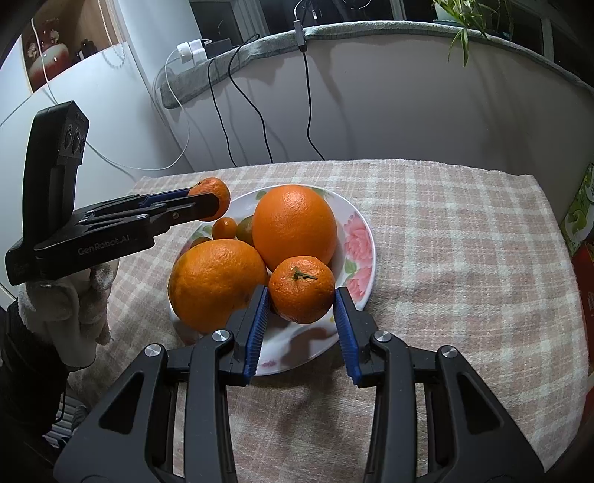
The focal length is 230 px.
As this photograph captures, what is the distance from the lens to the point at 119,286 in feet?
0.80

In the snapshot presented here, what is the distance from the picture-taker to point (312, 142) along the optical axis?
484 mm

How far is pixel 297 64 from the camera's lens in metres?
0.35

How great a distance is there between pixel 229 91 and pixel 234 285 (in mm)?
478

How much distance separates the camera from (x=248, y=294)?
13.6 cm

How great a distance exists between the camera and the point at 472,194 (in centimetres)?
20.4

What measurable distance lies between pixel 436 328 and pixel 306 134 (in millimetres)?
454

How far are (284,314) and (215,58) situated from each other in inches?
20.38

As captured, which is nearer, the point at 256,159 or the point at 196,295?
the point at 196,295

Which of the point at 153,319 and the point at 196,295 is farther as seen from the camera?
the point at 153,319

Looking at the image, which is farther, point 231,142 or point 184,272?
point 231,142

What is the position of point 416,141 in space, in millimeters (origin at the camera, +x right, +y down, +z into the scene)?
(241, -192, 397)

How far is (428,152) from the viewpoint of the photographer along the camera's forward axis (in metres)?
0.41

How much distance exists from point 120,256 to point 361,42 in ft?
1.45

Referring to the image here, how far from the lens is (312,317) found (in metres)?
0.11

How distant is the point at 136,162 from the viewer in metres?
0.47

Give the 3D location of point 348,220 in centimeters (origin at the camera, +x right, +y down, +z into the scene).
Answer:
(4.1, -1.2, 18.6)
